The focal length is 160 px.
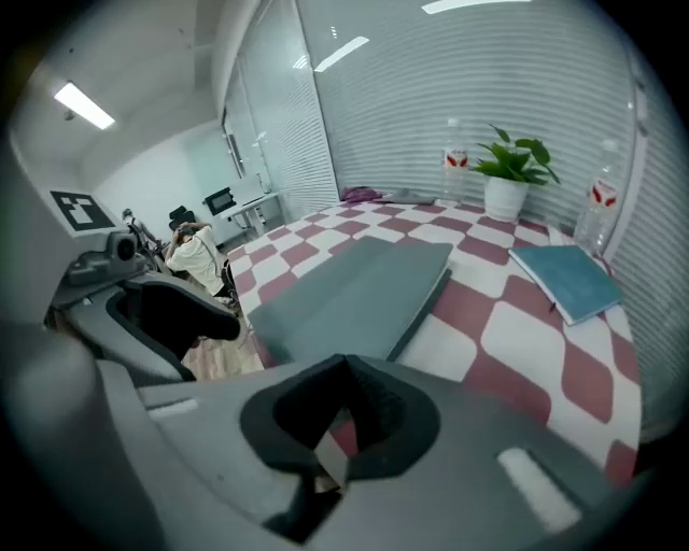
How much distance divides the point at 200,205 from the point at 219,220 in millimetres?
472

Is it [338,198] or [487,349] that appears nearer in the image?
[487,349]

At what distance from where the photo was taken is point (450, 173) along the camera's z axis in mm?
330

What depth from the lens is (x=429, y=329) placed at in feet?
0.455

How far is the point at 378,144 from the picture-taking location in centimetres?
52.1

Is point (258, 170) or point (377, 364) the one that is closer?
point (377, 364)

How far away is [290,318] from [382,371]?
0.119m

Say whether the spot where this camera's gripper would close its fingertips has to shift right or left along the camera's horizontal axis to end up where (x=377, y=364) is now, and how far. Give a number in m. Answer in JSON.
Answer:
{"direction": "right", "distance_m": 0.026}

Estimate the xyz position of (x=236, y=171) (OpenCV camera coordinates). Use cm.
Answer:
(-218.8, -208.9, 256.5)

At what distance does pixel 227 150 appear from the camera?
227.2cm

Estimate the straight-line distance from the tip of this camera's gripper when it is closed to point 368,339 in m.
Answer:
0.038

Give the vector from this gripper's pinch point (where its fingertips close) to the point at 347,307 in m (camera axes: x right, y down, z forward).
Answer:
(0.008, -0.022, 0.052)

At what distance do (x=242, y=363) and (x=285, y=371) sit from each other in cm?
124.2

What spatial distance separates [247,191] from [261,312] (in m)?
1.744

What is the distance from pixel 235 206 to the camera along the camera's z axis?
161.2 centimetres

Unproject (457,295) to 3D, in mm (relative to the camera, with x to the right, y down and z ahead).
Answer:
(124, 22, 161)

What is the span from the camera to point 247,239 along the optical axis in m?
2.482

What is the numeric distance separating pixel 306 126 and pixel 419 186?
2.420 ft

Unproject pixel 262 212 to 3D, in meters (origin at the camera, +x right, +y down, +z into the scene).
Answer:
(-1.408, -1.069, 2.467)

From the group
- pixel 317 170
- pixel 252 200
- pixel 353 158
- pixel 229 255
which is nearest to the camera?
pixel 229 255

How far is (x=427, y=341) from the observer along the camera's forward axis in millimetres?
130

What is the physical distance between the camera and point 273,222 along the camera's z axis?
220.3cm

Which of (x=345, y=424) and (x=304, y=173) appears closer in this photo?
(x=345, y=424)

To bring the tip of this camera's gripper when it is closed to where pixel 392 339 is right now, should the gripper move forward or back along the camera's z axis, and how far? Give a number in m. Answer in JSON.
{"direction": "forward", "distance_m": 0.027}

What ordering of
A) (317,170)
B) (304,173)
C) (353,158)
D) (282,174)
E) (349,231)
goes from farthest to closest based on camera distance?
(282,174), (304,173), (317,170), (353,158), (349,231)

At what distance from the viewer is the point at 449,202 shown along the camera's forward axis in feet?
1.280

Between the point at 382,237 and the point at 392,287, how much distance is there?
16.6 centimetres
